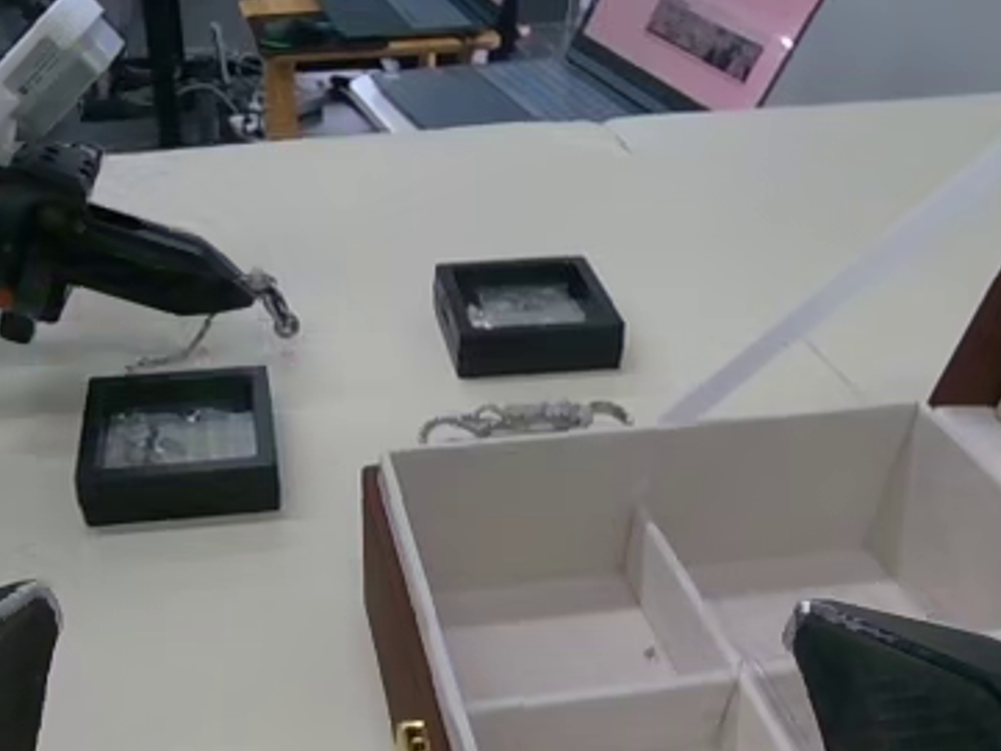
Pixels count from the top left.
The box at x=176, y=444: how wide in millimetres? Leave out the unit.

69

